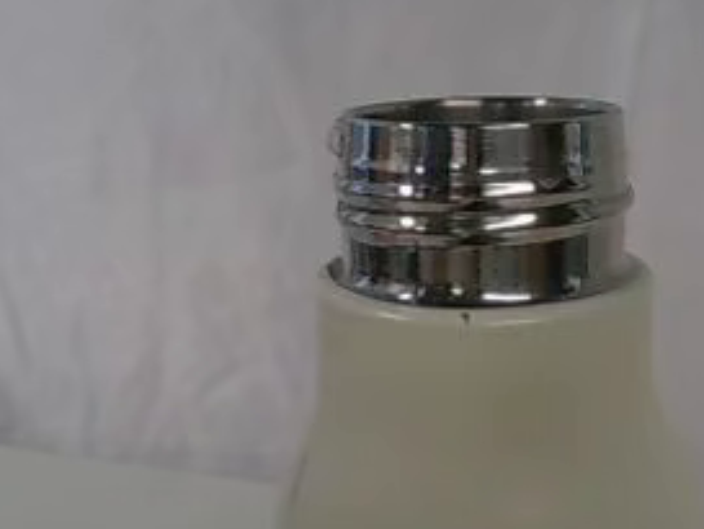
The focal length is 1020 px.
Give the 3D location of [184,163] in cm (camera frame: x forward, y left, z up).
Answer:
(60.0, 9.4, 5.5)

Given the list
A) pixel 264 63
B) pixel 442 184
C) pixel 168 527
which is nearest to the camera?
pixel 442 184

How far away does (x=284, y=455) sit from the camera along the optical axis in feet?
2.036

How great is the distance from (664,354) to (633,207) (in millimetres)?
77

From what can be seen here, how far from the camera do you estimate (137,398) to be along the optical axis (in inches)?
25.82

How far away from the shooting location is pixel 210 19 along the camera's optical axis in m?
0.574

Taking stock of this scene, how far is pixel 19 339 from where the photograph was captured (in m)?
0.683

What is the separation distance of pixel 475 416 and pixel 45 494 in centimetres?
47.0

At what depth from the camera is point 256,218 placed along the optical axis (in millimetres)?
589

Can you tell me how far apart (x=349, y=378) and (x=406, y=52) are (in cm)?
40.7

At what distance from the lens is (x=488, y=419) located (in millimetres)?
133

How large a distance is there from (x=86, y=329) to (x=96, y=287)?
0.099 feet

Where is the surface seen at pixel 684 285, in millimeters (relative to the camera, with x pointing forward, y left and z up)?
(498, -166, -10)

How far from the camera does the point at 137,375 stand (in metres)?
0.651

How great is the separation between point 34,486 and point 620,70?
378 mm

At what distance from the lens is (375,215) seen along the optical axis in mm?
127

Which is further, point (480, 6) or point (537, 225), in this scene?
point (480, 6)

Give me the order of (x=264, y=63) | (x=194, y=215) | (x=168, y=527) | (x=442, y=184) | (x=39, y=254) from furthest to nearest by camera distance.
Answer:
1. (x=39, y=254)
2. (x=194, y=215)
3. (x=264, y=63)
4. (x=168, y=527)
5. (x=442, y=184)

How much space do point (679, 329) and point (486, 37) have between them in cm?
17.4

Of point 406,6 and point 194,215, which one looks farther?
point 194,215

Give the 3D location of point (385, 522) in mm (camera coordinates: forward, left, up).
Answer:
(137, -5, -36)

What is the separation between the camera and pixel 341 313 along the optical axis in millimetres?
145

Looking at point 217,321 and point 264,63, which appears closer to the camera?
point 264,63
